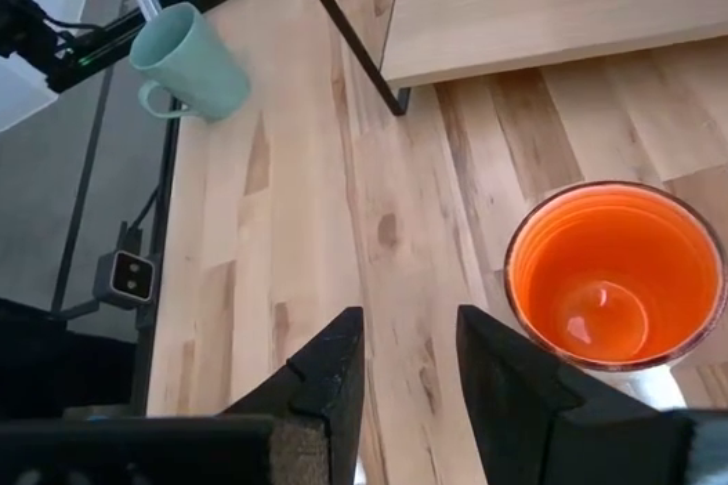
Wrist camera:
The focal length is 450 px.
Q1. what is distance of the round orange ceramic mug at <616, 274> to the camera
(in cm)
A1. around 26 centimetres

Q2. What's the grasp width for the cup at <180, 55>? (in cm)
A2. around 11 centimetres

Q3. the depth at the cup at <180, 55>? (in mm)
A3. around 442 millimetres

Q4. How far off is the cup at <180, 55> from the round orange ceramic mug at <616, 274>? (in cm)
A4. around 43 centimetres

